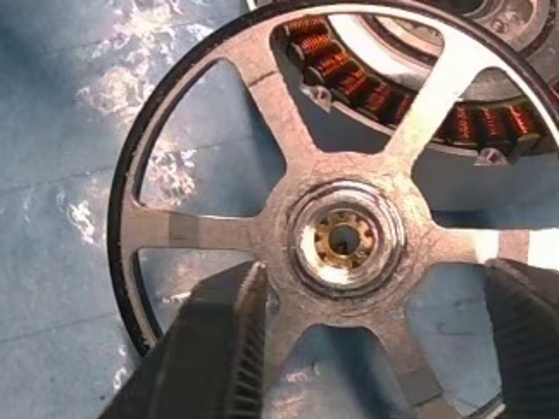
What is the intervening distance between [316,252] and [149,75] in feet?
0.264

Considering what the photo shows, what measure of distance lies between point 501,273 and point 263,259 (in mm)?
36

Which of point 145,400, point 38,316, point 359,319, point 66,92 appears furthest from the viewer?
point 66,92

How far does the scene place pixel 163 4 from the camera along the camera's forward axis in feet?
0.573

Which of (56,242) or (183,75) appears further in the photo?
(56,242)

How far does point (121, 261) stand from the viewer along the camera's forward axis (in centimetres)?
11.2

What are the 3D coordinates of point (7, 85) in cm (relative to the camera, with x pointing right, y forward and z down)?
(-6.3, 16.0, -2.9)

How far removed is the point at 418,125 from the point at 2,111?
3.89 inches

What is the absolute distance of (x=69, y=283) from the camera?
14.2cm

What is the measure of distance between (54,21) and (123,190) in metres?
0.078

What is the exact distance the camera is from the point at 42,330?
5.44 inches

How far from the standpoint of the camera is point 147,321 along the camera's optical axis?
0.114 metres

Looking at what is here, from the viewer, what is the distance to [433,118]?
108mm

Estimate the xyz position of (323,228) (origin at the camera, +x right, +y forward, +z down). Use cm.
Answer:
(0.7, 10.6, 0.3)

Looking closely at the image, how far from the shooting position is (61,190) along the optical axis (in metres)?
0.150

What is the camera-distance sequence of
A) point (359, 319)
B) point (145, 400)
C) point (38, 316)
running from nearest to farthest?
1. point (145, 400)
2. point (359, 319)
3. point (38, 316)

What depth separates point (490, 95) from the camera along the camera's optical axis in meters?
0.136

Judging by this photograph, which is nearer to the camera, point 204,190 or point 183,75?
point 183,75

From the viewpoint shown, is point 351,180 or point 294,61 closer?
point 351,180

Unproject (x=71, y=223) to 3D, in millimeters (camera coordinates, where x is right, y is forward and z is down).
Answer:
(-45, 148, 3)

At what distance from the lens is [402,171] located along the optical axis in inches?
4.18

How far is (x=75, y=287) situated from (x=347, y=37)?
0.076 meters

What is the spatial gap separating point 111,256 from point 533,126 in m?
0.085
